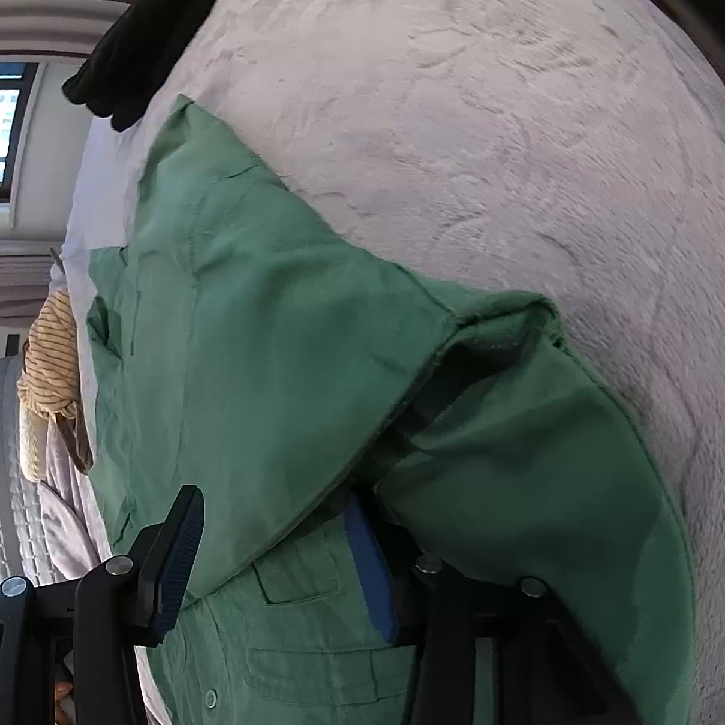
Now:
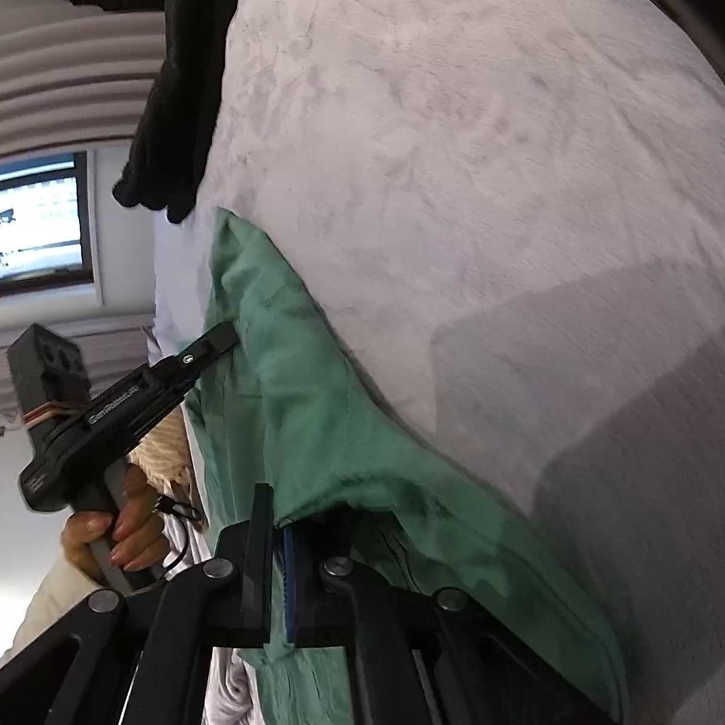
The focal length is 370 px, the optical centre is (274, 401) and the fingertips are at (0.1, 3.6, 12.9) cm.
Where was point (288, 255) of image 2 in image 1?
[259, 145]
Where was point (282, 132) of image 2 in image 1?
[289, 28]
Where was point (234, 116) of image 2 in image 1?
[229, 18]
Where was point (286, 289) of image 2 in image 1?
[259, 168]
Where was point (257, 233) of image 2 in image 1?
[217, 123]
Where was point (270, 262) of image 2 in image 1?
[230, 148]
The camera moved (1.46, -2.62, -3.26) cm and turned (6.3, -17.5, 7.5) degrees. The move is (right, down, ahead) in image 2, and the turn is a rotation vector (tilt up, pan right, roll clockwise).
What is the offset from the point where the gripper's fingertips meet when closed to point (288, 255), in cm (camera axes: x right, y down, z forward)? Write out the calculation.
In image 1: (259, 145)
Lens distortion: too large to triangulate
Depth by eye ≈ 17.7 cm
Right of the camera ≈ 0.7 cm
Down from the camera ≈ -7.4 cm
Offset = (right, down, depth) − fingertips = (0.7, -7.4, 17.7) − (0.1, 3.6, 12.9) = (0.6, -11.0, 4.8) cm
Between the fingers? no
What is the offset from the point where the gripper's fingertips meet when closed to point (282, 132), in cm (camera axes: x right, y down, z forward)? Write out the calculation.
In image 1: (289, 28)
Lens distortion: too large to triangulate
Depth by eye ≈ 15.4 cm
Right of the camera ≈ 0.4 cm
Down from the camera ≈ -13.9 cm
Offset = (right, down, depth) − fingertips = (0.4, -13.9, 15.4) − (0.1, 3.6, 12.9) = (0.3, -17.5, 2.5) cm
Between the fingers? no
